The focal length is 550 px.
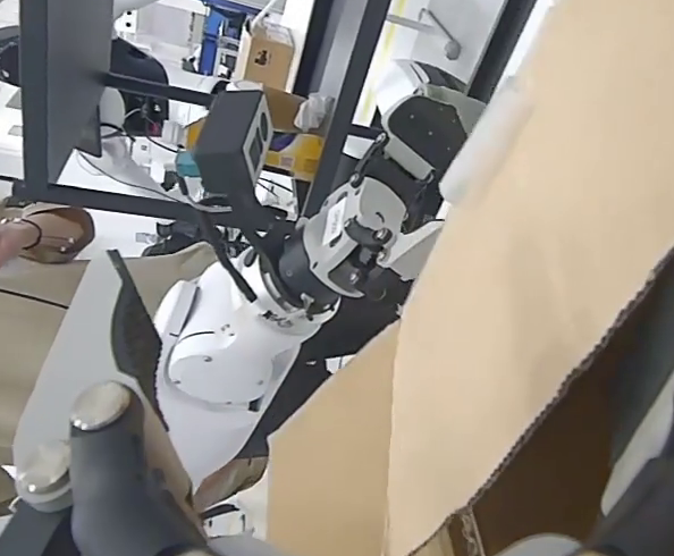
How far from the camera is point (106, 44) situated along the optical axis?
0.805 meters

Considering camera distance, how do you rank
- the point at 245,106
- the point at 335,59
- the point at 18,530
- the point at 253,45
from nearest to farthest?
the point at 18,530 → the point at 245,106 → the point at 335,59 → the point at 253,45

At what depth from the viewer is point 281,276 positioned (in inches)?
14.92

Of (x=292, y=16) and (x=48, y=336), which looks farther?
(x=292, y=16)

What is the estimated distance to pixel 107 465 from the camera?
79 mm

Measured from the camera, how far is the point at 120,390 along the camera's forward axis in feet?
0.286

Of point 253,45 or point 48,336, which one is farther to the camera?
point 253,45

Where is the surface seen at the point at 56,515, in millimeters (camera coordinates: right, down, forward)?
(-38, 33, 87)

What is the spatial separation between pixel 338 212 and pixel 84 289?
25.4 centimetres

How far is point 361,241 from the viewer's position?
1.057ft

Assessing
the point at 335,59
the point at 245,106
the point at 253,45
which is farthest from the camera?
the point at 253,45

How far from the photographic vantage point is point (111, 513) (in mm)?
74

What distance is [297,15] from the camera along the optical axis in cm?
159.0

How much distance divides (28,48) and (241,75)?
114.0 centimetres

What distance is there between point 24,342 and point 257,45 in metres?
1.084

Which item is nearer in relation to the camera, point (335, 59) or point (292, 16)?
point (335, 59)

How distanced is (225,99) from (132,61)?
3.958 ft

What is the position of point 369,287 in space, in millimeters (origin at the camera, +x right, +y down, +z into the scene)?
(18, 9, 324)

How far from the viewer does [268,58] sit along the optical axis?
5.291 feet

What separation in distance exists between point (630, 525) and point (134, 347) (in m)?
0.081

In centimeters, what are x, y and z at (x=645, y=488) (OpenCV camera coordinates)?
(3.7, 2.6, 6.6)

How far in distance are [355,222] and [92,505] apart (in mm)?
260

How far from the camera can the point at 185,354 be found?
0.422m
